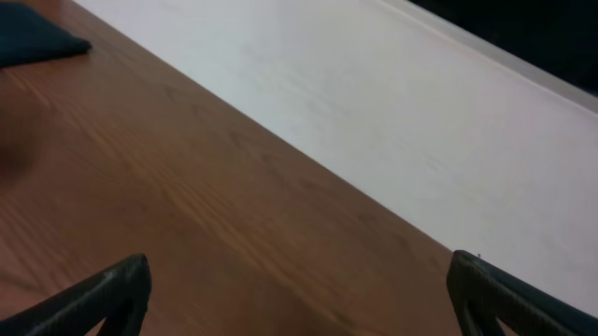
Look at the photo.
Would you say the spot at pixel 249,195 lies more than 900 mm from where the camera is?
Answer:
Nope.
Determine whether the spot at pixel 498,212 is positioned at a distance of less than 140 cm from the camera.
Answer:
Yep.
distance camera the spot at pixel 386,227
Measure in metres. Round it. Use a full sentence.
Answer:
Measured from the camera, the spot at pixel 386,227 is 0.64 m away.
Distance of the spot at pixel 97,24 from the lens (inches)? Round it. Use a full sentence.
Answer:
In this image, the depth of the spot at pixel 97,24 is roughly 32 in.
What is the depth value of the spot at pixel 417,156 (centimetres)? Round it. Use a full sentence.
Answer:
The range from the camera to the spot at pixel 417,156 is 63 cm.
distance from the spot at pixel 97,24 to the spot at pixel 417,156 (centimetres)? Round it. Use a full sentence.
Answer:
The distance of the spot at pixel 97,24 from the spot at pixel 417,156 is about 90 cm.
